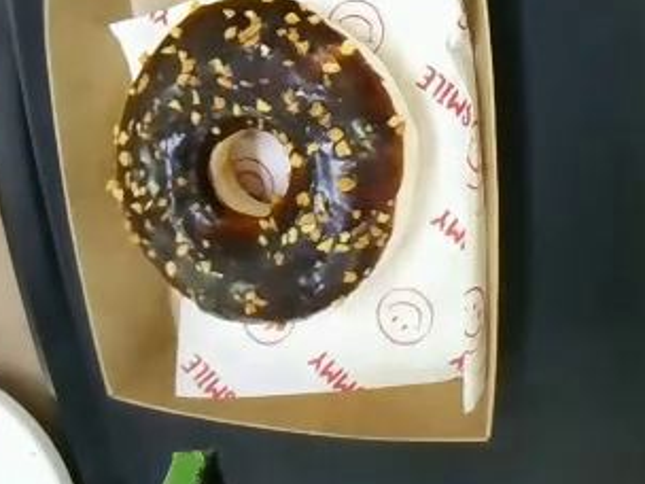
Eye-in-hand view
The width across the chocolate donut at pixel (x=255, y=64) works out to 86 mm.
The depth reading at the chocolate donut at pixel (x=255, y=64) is 197 mm.
